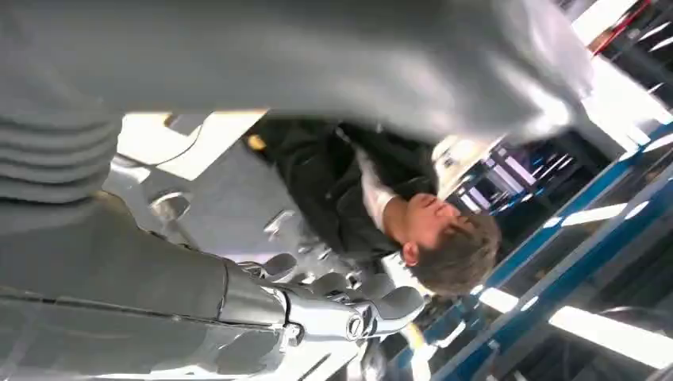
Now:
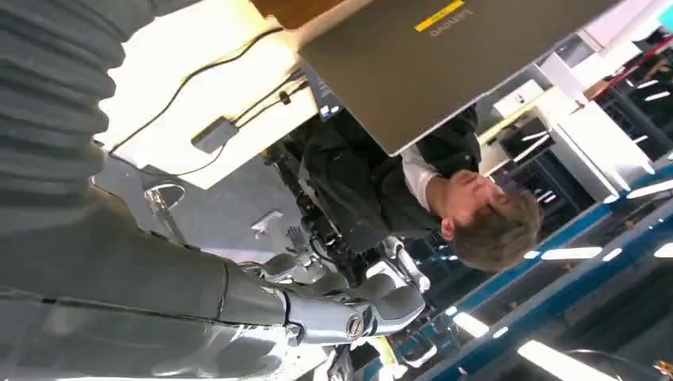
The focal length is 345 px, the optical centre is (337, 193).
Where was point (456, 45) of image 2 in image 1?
out of view
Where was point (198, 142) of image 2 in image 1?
[171, 123]
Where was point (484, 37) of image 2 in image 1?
out of view
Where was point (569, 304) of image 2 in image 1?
[597, 266]
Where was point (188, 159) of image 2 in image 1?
[165, 144]
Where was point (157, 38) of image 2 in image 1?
out of view
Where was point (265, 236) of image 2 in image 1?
[279, 238]
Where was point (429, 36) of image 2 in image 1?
out of view
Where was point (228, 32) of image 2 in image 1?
out of view
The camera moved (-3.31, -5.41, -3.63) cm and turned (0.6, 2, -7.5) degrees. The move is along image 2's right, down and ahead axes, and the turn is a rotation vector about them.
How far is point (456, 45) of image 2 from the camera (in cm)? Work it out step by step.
Match in image 1: out of view, so can't triangulate
Depth ≈ 42.7 cm
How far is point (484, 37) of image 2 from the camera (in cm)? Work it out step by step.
Match in image 1: out of view, so can't triangulate
Depth ≈ 42.0 cm
